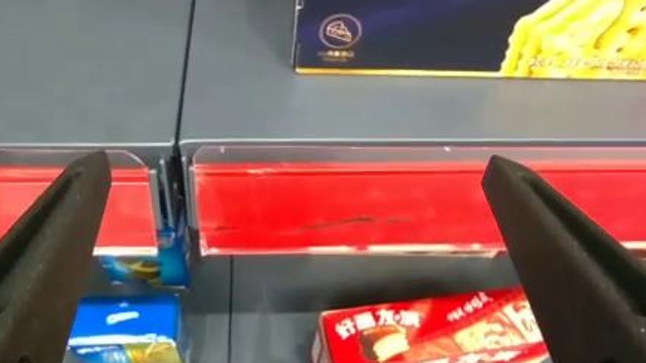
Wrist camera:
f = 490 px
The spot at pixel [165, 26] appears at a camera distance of 9.5 inches.
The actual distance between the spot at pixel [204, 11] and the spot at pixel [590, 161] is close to 7.6 inches.
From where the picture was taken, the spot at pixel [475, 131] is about 8.5 inches away.
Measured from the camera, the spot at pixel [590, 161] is 8.3 inches away.
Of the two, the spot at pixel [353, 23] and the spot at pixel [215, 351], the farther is the spot at pixel [215, 351].
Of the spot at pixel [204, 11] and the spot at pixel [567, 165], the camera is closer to the spot at pixel [567, 165].
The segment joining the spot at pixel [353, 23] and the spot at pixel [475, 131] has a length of 2.8 inches.
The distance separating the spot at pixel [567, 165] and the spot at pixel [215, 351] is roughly 18.0 inches.
